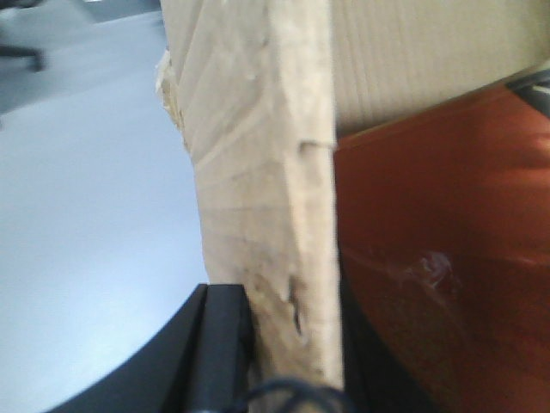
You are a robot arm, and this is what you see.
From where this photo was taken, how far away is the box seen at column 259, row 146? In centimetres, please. 10.2 cm
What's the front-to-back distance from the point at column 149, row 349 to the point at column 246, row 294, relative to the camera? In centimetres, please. 2.6 cm
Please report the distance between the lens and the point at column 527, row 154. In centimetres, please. 19.9 cm
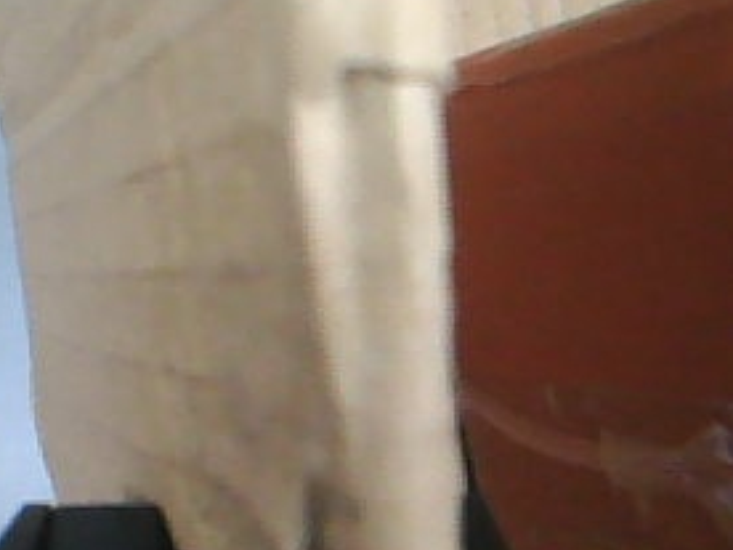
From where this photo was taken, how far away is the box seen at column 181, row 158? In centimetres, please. 10.2 cm
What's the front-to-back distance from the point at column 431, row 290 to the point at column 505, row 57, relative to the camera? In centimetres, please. 20.1 cm
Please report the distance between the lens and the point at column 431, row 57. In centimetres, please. 7.5 cm
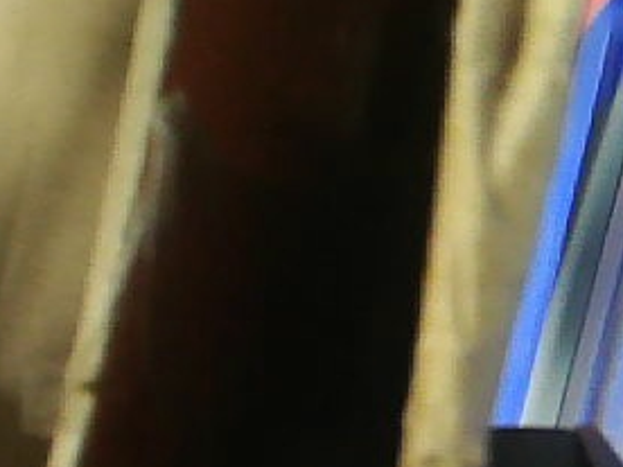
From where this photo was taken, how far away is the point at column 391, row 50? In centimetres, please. 16.6 cm
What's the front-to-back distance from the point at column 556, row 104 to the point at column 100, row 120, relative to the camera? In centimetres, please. 22.1 cm
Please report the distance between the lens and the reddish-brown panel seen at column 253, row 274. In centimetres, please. 13.3 cm
